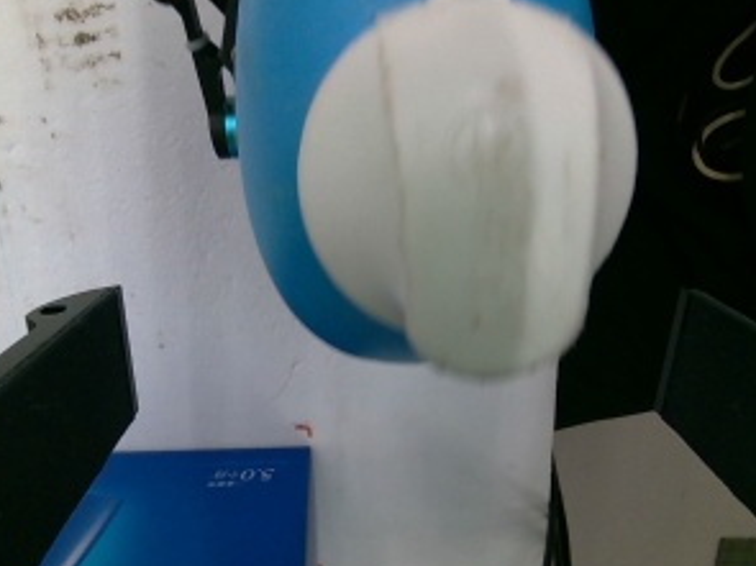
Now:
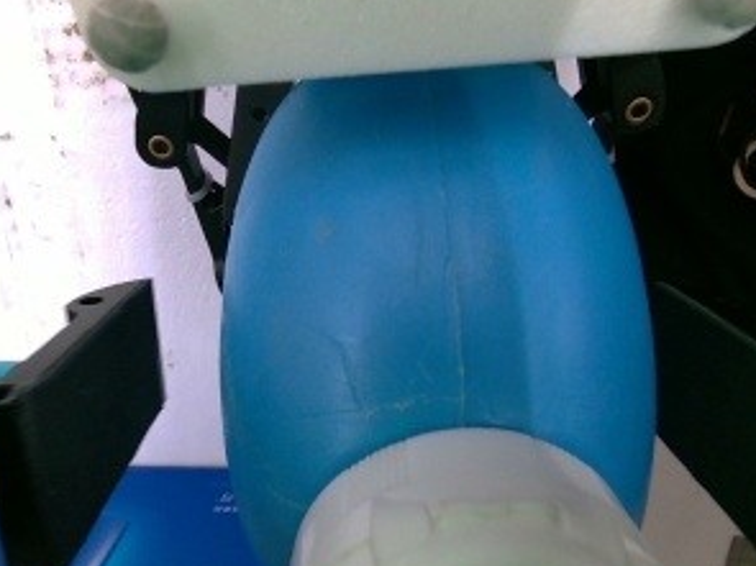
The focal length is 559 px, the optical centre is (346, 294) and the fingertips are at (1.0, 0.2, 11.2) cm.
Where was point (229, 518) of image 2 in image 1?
[225, 492]
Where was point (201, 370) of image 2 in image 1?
[191, 349]
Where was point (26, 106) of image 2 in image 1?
[18, 89]
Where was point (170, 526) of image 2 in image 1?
[162, 502]
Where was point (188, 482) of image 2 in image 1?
[178, 464]
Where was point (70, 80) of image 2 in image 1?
[61, 64]
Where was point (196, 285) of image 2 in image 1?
[186, 263]
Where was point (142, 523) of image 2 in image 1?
[134, 501]
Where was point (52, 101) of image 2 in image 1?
[43, 84]
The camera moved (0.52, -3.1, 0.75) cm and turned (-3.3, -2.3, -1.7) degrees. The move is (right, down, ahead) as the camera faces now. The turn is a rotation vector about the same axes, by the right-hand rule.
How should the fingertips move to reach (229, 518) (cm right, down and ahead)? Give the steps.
In image 1: (225, 492)
Lens distortion: small
Without the rotation = (225, 492) rotated by (3.3, 2.3, 1.7) degrees = (245, 452)
Disparity in y = 452 - 518 = -66 px
Pixels from centre = 452 - 294 = 158 px
Depth = (focal length · move down - pixels from centre · move ahead) / disparity = (559 · (-3.1) - 158 · 0.75) / (-66) = (-1732.9 - 118.5) / (-66) = -1851.4 / (-66) = 28.1 cm
Right of the camera = (x - centre x) · depth / focal length = (229 - 346) · 28.1 / 559 = -5.9 cm
Down from the camera = (y - centre y) · depth / focal length = (518 - 294) · 28.1 / 559 = 11.3 cm
From the fingertips = (right, down, depth) - fingertips = (-5.9, 11.3, 28.1) - (1.0, 0.2, 11.2) = (-6.9, 11.1, 16.9) cm
Between the fingers? no
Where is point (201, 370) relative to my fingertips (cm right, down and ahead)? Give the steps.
In image 1: (191, 349)
Lens distortion: small
Without the rotation = (191, 349) rotated by (3.3, 2.3, 1.7) degrees = (214, 312)
Disparity in y = 312 - 370 = -58 px
Pixels from centre = 312 - 294 = 18 px
Depth = (focal length · move down - pixels from centre · move ahead) / disparity = (559 · (-3.1) - 18 · 0.75) / (-58) = (-1732.9 - 13.5) / (-58) = -1746.4 / (-58) = 30.1 cm
Right of the camera = (x - centre x) · depth / focal length = (201 - 346) · 30.1 / 559 = -7.8 cm
Down from the camera = (y - centre y) · depth / focal length = (370 - 294) · 30.1 / 559 = 4.1 cm
From the fingertips = (right, down, depth) - fingertips = (-7.8, 4.1, 30.1) - (1.0, 0.2, 11.2) = (-8.8, 3.9, 18.9) cm
Between the fingers? no
